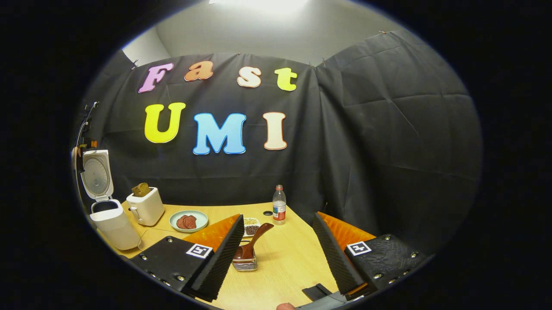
Query: I want to know how far the tabletop at (285, 258) is from the camera. Measure in cm.
Result: Roughly 34.2 centimeters from the viewpoint.
Query: Distance from the tabletop at (285, 258) to the spot at (260, 133) (cm)?
Result: Around 83.0 centimeters.
Query: camera to the spot at (265, 128) distance pls
Measure in cm.
Result: It's about 94.8 centimeters away.
Query: Does the gap between the lens and the spot at (245, 168) exceed 210 centimeters? Write 1 for yes and 0 for no.
Result: 0
Query: I need to know: is the spot at (288, 193) over 60 centimeters from the camera? Write 1 for yes and 0 for no.
Result: 1
